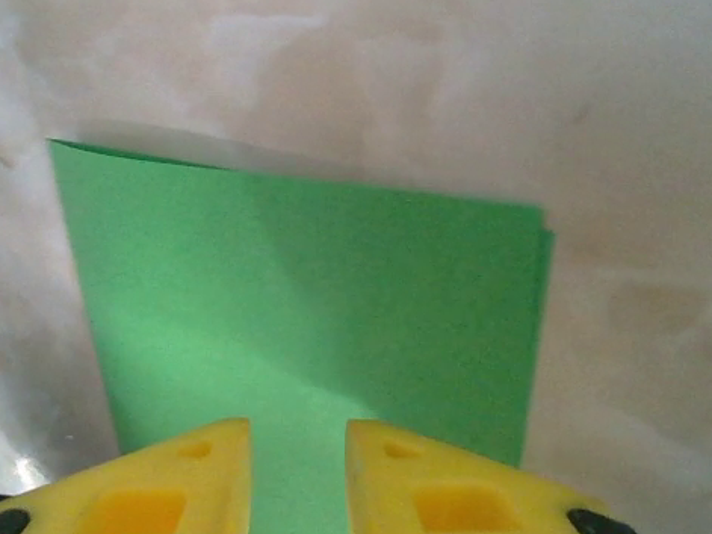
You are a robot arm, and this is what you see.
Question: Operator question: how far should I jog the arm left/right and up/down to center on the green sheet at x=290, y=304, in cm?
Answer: 0.1 left; 1.7 up

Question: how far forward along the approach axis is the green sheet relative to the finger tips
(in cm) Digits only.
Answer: 1.5

